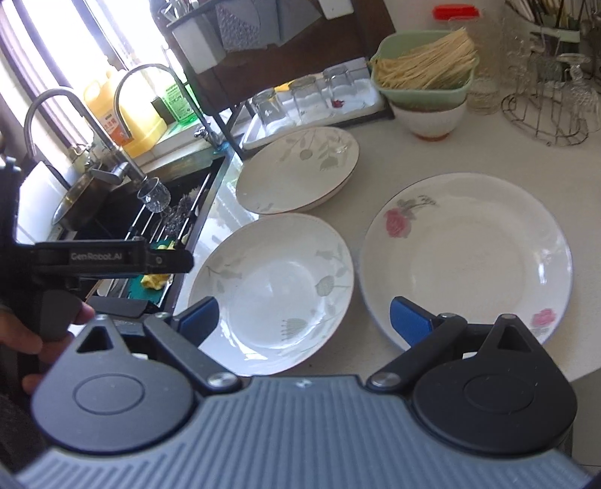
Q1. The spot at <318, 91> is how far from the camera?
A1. It's 44.1 centimeters away.

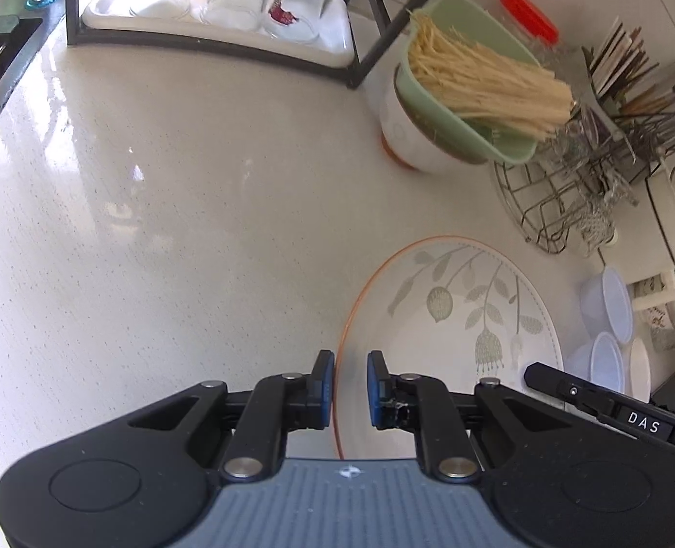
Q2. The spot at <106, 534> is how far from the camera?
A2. It's 3.7 centimeters away.

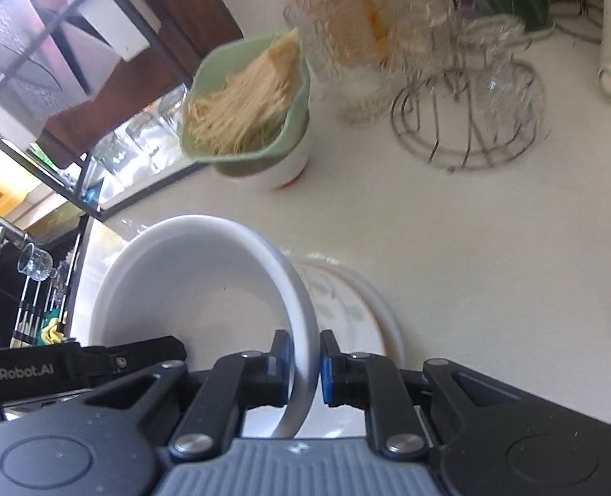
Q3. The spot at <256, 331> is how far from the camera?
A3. It's 16.2 centimeters away.

